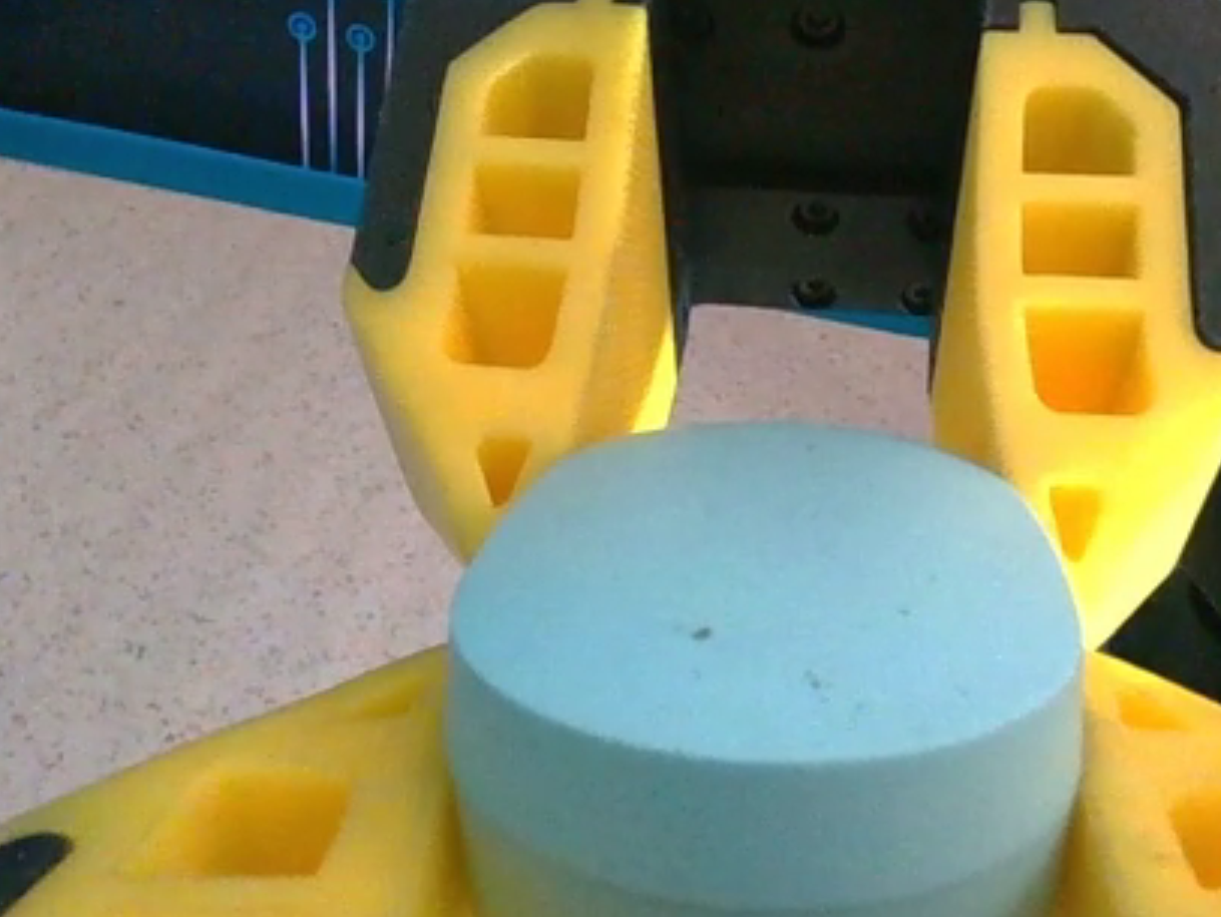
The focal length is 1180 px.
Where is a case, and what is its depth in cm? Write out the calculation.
Position in the image: (765, 659)
Endpoints: (443, 720), (1084, 720)
Apparent size = 1084 - 443 = 641 px
Physical size ~ 3.5 cm
Distance from the camera = focal length * physical size / apparent size = 1180 * 3.5 / 641 = 6.4 cm
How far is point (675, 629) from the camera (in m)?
0.07
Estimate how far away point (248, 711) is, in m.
0.42
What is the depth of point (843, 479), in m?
0.08
